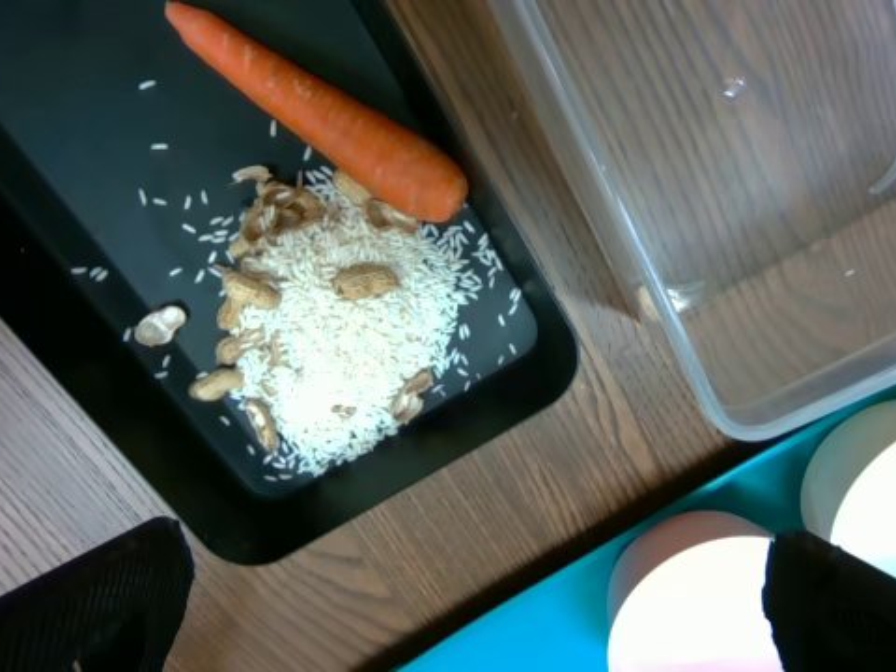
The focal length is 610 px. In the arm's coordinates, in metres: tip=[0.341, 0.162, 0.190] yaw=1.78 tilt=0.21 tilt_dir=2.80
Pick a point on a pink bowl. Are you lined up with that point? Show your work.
Pink bowl: at (693, 598)
Spot straight below the gripper: (431, 297)
Offset right in the image: about 0.122 m
Offset up in the image: about -0.141 m
Image right, in the arm's axes = (cos(yaw), sin(yaw)) = (cos(1.78), sin(1.78)) = (-0.208, 0.978)
Image up, in the arm's axes = (-sin(yaw), cos(yaw)) = (-0.978, -0.208)
Move = offset right * image right + offset up * image up = 0.122 * (-0.208, 0.978) + (-0.141) * (-0.978, -0.208) = (0.113, 0.149) m
Target = tip + move = (0.341, 0.162) + (0.113, 0.149) = (0.454, 0.311) m
Distance to move = sqrt(0.113^2 + 0.149^2) = 0.187 m
Lined up (within 0.02 m)? 0.187 >= 0.02, so no
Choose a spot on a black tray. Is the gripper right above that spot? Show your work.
Black tray: at (32, 208)
Spot straight below the gripper: (431, 297)
Offset right in the image: about -0.168 m
Offset up in the image: about 0.040 m
Image right, in the arm's axes = (cos(yaw), sin(yaw)) = (cos(1.78), sin(1.78)) = (-0.208, 0.978)
Image up, in the arm's axes = (-sin(yaw), cos(yaw)) = (-0.978, -0.208)
Move = offset right * image right + offset up * image up = -0.168 * (-0.208, 0.978) + 0.040 * (-0.978, -0.208) = (-0.004, -0.173) m
Target = tip + move = (0.341, 0.162) + (-0.004, -0.173) = (0.337, -0.011) m
Distance to move = sqrt((-0.004)^2 + (-0.173)^2) = 0.173 m
Lined up (within 0.02 m)? 0.173 >= 0.02, so no
